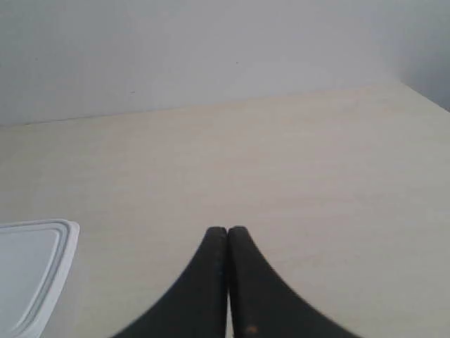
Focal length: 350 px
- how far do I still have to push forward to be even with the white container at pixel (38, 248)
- about 0.148 m
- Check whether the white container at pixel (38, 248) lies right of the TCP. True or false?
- false
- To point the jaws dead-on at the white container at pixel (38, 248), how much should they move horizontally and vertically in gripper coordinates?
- left: 0.155 m, then down: 0.100 m
